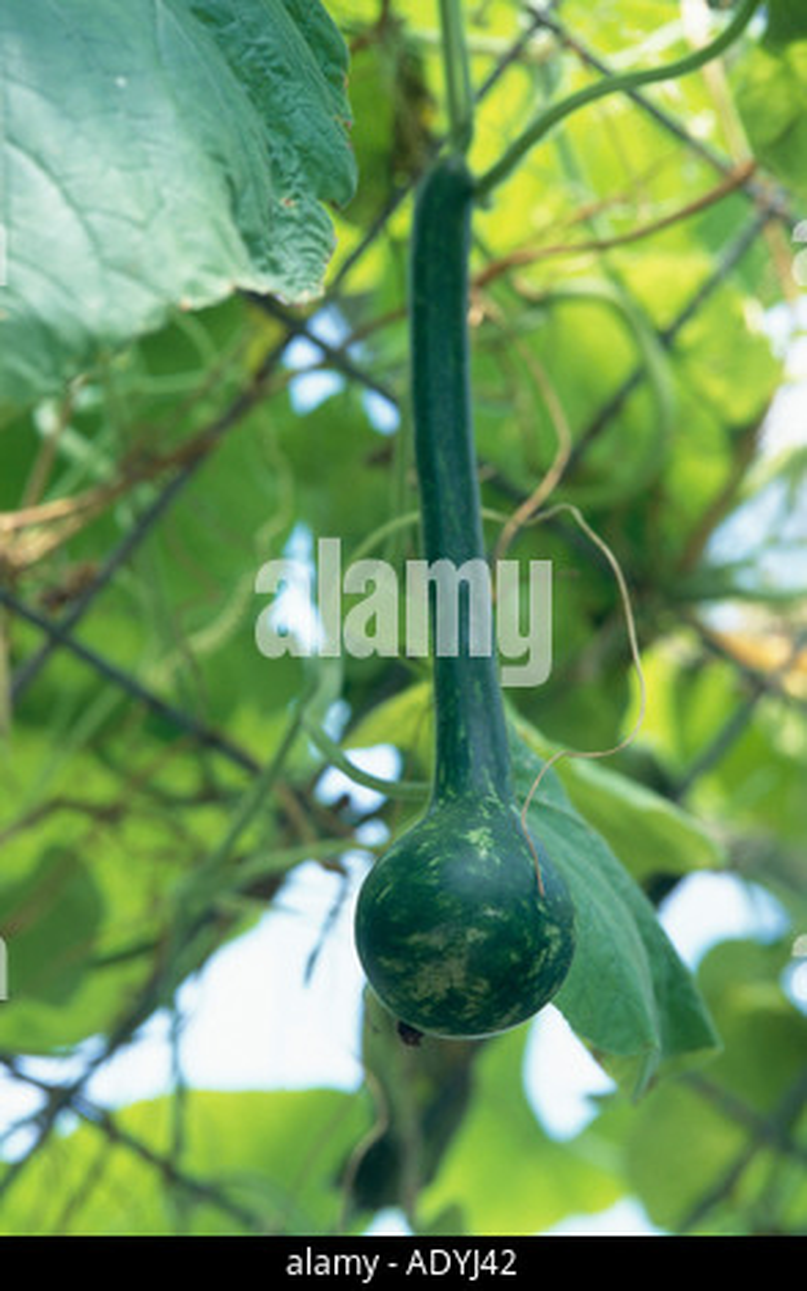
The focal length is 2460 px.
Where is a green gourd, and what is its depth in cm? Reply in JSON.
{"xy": [470, 833], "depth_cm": 100.8}
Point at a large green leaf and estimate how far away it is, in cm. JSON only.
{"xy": [616, 951], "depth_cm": 117.8}
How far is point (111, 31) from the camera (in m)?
0.943
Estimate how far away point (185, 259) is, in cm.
89.4
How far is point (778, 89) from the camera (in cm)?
145.6
